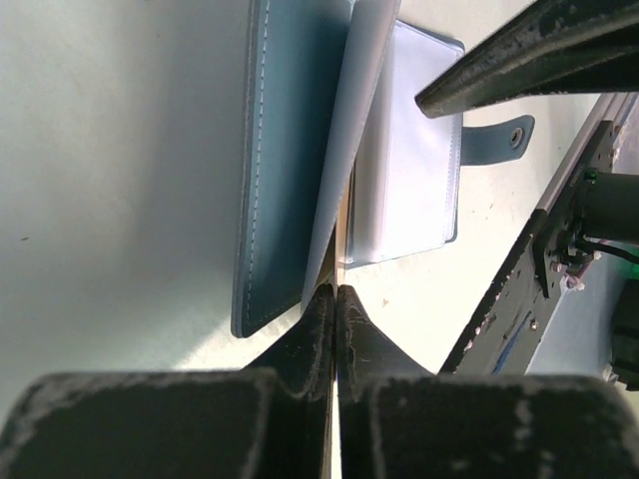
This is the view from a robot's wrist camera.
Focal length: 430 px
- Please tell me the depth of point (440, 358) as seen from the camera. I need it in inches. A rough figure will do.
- Depth: 11 in.
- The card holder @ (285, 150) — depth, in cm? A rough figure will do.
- 12 cm from the camera.
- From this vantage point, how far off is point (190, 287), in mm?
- Roughly 136 mm from the viewpoint.
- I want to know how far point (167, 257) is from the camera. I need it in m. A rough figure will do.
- It's about 0.13 m away.
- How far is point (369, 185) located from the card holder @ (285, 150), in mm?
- approx 57 mm
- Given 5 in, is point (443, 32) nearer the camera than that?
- Nope.
